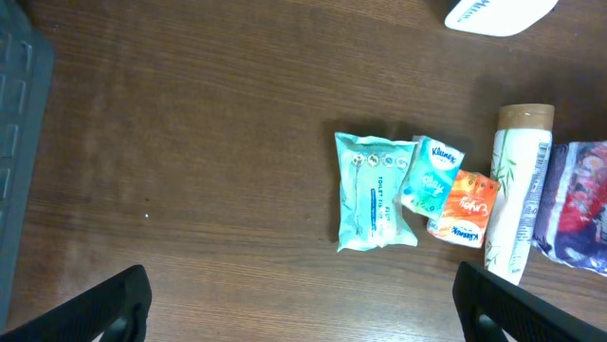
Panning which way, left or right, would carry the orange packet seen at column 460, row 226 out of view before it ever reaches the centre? left
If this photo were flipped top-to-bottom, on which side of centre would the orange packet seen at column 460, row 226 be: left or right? right
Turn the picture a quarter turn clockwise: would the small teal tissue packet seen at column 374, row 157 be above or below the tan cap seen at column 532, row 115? above
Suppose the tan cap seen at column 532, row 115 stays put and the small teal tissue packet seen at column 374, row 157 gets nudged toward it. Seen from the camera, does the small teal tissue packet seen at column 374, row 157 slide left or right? right
